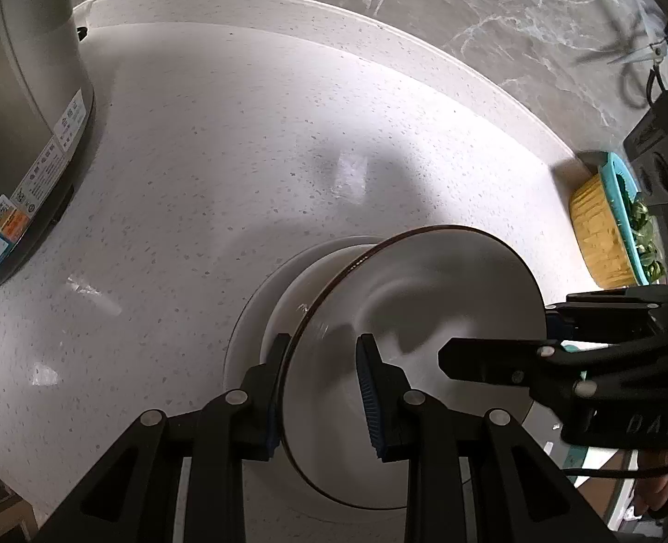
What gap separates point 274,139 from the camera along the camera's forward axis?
294mm

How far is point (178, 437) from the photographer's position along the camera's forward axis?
6.1 cm

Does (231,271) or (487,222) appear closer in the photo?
(231,271)

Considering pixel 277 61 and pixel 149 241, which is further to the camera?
pixel 277 61

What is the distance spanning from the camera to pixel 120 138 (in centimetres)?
23.3

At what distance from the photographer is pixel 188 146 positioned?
0.258 metres

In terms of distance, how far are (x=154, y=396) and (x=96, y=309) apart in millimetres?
92

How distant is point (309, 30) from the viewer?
1.152 feet

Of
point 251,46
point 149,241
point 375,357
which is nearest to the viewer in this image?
point 375,357

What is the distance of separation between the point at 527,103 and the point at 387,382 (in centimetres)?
64.5

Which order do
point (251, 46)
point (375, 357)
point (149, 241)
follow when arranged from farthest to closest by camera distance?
point (251, 46), point (149, 241), point (375, 357)

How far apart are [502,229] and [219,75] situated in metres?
0.461

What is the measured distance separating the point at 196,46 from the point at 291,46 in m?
0.155

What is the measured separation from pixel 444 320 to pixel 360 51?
18.22 inches

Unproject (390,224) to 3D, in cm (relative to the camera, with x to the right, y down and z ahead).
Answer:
(6.2, -5.1, 30.7)

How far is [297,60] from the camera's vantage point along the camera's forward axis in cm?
35.0

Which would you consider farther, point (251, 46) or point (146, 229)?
point (251, 46)

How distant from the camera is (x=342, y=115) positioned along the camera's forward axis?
1.114ft

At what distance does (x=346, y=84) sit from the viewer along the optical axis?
1.195 feet

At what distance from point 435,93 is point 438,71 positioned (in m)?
0.046

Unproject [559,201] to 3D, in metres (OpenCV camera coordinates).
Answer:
(0.551, -0.170, 0.526)

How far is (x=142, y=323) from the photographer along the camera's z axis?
0.201 metres

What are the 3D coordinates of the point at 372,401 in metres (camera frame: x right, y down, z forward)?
(0.013, 0.043, 0.088)
